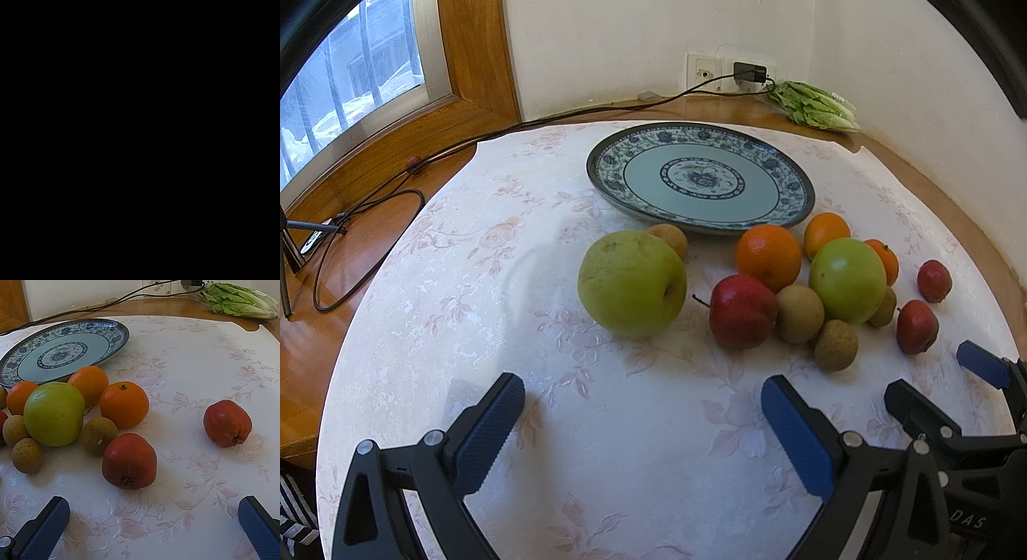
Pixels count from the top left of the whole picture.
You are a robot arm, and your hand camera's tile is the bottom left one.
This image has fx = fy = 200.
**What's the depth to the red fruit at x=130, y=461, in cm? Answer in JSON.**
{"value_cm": 10.5}

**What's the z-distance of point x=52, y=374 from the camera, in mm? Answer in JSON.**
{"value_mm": 211}

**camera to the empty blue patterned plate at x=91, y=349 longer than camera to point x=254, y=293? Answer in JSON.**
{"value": false}

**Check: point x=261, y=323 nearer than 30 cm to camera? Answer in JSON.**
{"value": false}

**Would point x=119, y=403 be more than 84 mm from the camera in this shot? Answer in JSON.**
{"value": true}

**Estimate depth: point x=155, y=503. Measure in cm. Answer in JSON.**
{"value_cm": 11.0}

